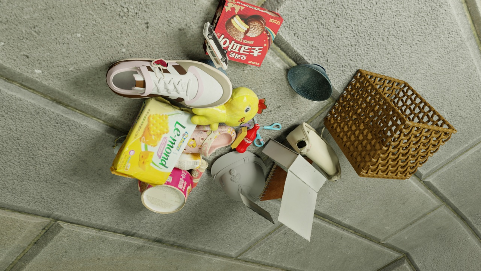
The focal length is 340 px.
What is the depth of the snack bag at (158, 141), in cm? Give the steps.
Edges: (165, 99), (124, 176)
True span ≈ 23.5 cm
Span in the image = sqrt((165 - 124)^2 + (176 - 99)^2) = 87 px
Depth = focal length * true span / span in the image = 340 * 23.5 / 87 = 91.8 cm
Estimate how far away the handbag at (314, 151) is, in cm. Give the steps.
Edges: (293, 130), (340, 177)
True span ≈ 21.9 cm
Span in the image = sqrt((340 - 293)^2 + (177 - 130)^2) = 66 px
Depth = focal length * true span / span in the image = 340 * 21.9 / 66 = 112.8 cm
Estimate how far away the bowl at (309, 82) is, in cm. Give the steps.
Edges: (287, 81), (330, 82)
True span ≈ 11.9 cm
Span in the image = sqrt((330 - 287)^2 + (82 - 81)^2) = 43 px
Depth = focal length * true span / span in the image = 340 * 11.9 / 43 = 94.1 cm
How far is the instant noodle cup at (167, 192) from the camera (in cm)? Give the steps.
Edges: (138, 187), (193, 187)
True span ≈ 17.4 cm
Span in the image = 193 - 138 = 55 px
Depth = focal length * true span / span in the image = 340 * 17.4 / 55 = 107.6 cm
